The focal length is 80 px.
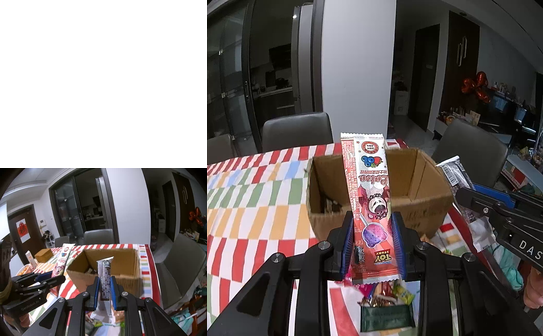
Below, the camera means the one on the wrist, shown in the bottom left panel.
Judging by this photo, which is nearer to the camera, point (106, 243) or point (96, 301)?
point (96, 301)

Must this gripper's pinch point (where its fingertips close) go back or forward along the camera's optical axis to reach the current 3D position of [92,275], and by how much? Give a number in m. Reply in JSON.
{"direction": "forward", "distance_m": 0.080}

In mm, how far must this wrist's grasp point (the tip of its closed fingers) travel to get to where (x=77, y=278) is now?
148

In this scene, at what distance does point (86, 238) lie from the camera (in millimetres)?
889

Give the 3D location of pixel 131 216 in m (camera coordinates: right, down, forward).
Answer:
(0.440, -0.671, 1.144)

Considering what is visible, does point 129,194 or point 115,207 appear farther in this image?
point 115,207

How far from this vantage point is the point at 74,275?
0.240 meters

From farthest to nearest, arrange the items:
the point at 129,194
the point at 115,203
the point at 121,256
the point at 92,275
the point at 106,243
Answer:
the point at 115,203
the point at 129,194
the point at 106,243
the point at 121,256
the point at 92,275

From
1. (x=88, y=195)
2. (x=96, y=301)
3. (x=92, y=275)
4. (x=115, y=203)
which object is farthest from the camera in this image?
(x=88, y=195)

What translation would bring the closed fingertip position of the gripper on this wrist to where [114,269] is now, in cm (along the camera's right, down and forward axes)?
(4.6, 2.3, 24.1)

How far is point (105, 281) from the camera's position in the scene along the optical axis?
0.115 meters

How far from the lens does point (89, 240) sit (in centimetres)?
87.9

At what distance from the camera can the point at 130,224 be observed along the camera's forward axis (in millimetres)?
1235

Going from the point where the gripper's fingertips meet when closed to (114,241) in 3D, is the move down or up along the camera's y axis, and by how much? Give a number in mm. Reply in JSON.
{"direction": "up", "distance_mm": 196}

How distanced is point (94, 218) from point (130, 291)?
145.18 inches

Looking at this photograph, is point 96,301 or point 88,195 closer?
point 96,301

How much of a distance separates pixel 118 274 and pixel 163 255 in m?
1.735

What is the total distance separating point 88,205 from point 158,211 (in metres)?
3.258

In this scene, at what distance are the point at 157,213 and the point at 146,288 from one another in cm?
366.5

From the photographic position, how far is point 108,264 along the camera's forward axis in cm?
12.7

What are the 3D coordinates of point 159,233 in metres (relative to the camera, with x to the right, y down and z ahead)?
(2.266, -0.975, 2.625)

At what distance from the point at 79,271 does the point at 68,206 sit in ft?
6.016

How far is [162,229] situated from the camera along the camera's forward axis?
2.567m

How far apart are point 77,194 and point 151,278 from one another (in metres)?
1.880

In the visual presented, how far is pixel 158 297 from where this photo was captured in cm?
23.5

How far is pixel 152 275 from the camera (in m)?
0.338

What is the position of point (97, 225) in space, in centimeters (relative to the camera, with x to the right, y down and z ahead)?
(-32.9, -146.5, 349.0)
